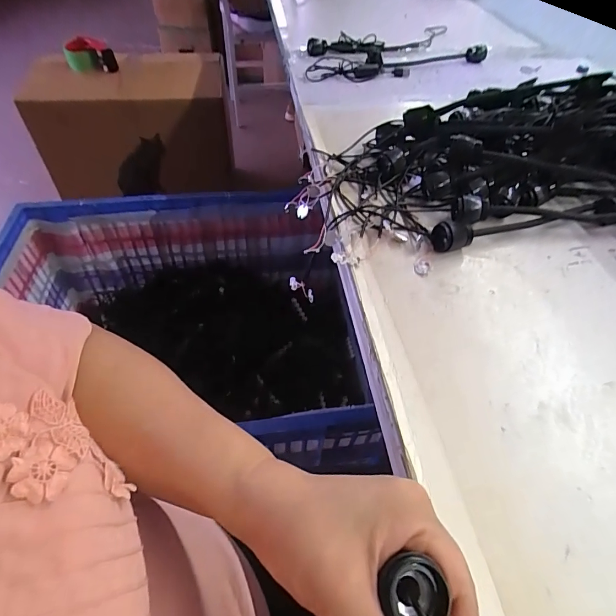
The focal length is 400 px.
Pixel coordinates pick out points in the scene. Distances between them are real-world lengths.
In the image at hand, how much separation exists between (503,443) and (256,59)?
2.418 m

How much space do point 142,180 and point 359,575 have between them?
5.051ft

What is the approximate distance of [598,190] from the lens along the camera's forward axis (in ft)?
1.515

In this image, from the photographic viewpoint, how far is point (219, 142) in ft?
4.169

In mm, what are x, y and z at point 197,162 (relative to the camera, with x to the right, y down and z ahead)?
(-381, -501, 1370)

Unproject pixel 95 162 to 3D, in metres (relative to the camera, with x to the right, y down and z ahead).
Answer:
(-0.752, -0.514, 1.404)

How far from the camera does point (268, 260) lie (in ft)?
3.685

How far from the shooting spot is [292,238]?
1.075 m

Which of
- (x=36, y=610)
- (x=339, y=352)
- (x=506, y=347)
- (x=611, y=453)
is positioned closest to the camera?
(x=36, y=610)

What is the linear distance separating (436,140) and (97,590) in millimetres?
493

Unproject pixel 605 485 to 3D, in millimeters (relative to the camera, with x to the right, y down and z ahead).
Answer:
(182, 108, 246)

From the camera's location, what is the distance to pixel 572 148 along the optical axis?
41.4cm

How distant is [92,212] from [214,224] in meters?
0.289

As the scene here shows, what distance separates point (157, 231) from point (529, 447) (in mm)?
968

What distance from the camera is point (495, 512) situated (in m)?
0.237

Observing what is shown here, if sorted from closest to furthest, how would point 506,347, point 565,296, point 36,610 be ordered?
point 36,610
point 506,347
point 565,296

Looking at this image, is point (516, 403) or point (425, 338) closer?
point (516, 403)

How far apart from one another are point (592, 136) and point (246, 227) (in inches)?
31.08

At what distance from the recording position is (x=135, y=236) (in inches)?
40.75

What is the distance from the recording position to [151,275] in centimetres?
112.1

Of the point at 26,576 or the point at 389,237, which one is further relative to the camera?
the point at 389,237

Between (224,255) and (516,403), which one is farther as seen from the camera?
(224,255)

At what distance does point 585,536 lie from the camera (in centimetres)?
22.7
